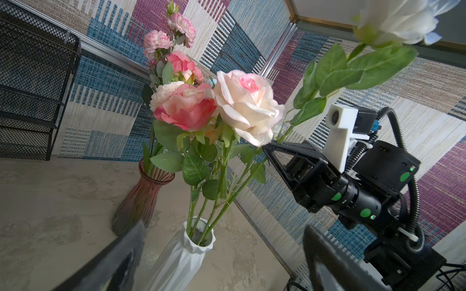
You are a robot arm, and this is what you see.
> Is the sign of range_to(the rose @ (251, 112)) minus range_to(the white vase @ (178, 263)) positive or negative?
Negative
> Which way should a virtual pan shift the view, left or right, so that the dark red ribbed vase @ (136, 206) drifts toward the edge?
Right
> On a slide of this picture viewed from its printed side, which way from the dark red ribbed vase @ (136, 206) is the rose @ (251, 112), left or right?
Right
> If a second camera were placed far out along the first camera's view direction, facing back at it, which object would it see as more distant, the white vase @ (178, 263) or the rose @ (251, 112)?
The rose
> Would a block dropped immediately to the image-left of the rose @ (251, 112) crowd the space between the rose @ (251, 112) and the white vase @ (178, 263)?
Yes
